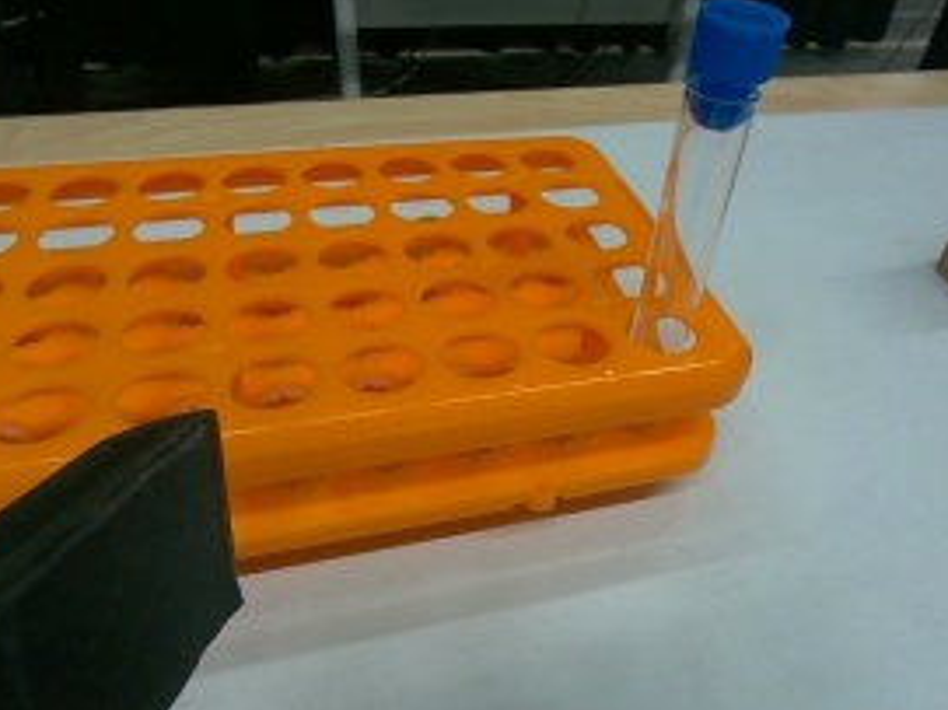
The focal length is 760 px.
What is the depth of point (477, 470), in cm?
18.0
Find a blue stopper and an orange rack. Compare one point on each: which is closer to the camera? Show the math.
Blue stopper: pixel (722, 106), depth ≈ 14.3 cm
Orange rack: pixel (372, 299), depth ≈ 18.9 cm
Comparison: 14.3 < 18.9
Answer: blue stopper
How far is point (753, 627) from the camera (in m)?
0.183
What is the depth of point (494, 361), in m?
0.177
